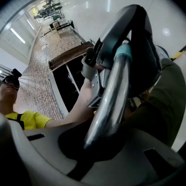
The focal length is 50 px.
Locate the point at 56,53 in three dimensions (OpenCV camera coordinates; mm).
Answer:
(-1091, -1154, 1241)

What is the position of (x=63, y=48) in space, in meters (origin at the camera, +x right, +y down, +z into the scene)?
(-0.886, -1.318, 1.261)

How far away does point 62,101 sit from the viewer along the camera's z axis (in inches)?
24.22

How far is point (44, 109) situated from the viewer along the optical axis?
40.71 inches

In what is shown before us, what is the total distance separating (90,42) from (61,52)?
3.308ft

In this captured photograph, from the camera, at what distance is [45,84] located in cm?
111.4

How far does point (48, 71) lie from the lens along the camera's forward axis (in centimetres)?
116.5

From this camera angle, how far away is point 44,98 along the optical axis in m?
1.068

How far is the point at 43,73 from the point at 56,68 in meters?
0.992

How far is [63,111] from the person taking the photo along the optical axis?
605mm

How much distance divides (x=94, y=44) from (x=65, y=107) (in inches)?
41.53

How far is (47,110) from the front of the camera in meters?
1.033

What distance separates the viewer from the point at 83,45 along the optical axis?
746 millimetres
